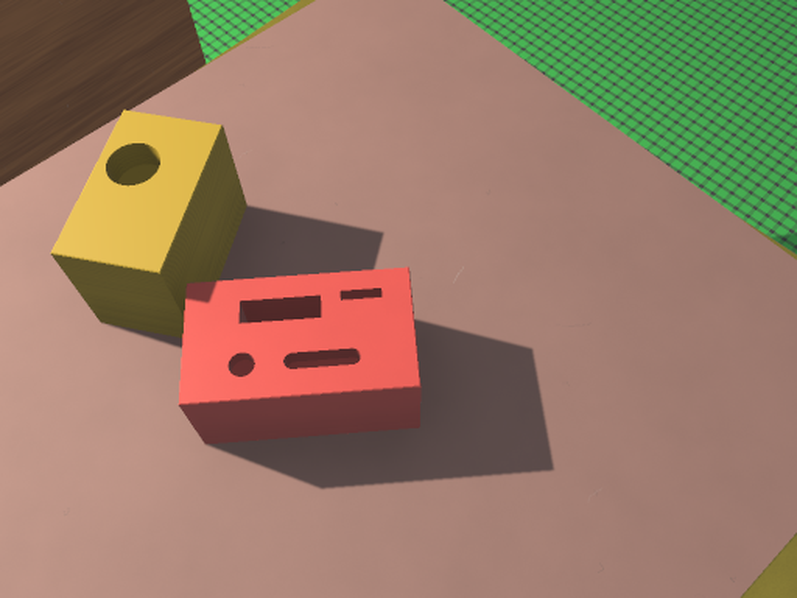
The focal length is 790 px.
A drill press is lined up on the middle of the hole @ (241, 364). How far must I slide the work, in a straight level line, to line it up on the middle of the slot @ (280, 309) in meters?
0.033 meters.
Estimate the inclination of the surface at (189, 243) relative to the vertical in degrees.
0 degrees.
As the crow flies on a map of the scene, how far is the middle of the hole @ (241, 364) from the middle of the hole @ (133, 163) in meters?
0.121 meters.
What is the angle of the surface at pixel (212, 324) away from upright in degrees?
90 degrees.
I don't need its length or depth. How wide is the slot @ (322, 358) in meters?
0.008 meters.
